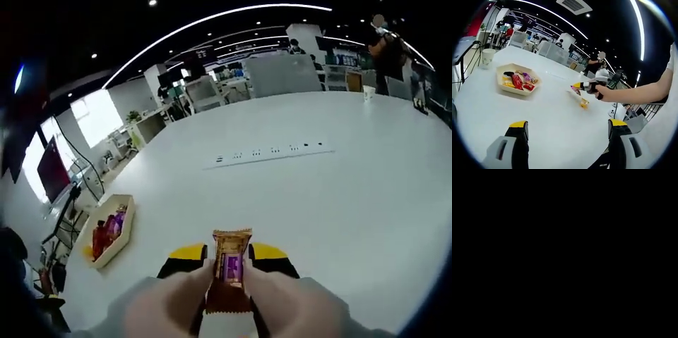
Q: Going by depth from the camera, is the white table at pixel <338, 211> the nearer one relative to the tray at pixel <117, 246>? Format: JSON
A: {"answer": true}
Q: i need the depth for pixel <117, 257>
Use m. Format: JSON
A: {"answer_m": 0.19}
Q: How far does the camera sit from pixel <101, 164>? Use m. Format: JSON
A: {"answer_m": 3.36}
